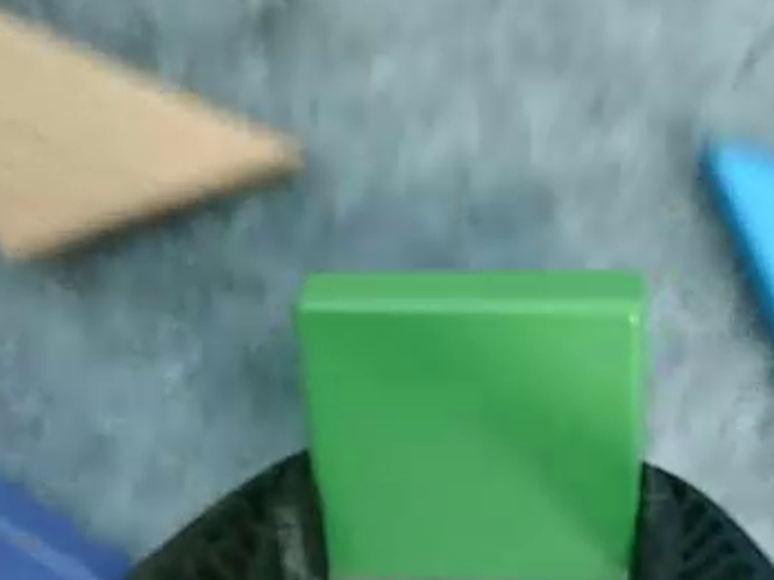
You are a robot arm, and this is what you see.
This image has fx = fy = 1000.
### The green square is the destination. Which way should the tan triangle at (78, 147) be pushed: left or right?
Right

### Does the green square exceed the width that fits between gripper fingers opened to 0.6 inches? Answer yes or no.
Yes

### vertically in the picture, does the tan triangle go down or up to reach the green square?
Down

